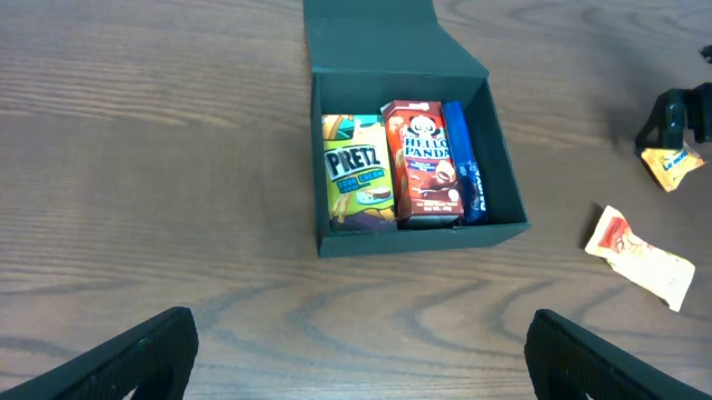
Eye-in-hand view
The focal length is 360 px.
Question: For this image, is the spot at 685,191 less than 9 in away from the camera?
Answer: no

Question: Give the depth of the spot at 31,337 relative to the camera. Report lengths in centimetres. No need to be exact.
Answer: approx. 32 cm

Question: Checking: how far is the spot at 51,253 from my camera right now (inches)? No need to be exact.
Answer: approx. 14 in

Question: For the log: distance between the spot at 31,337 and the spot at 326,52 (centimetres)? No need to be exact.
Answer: approx. 40 cm

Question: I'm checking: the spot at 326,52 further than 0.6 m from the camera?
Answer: no

